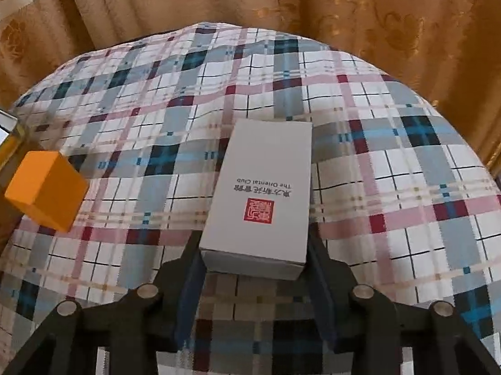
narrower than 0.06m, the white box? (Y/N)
Y.
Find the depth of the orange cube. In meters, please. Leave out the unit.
0.130
